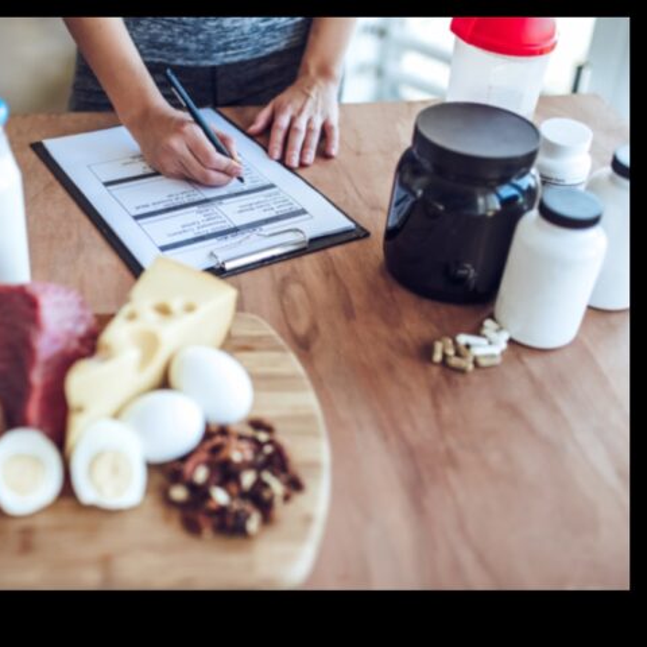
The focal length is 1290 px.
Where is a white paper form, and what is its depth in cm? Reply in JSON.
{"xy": [190, 202], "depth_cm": 135.9}
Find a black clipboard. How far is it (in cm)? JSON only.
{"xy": [214, 271], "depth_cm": 125.6}
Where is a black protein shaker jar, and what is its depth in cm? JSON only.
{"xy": [460, 200], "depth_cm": 115.5}
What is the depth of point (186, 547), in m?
0.984
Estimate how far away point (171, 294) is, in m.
1.102
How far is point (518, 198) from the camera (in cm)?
115.3
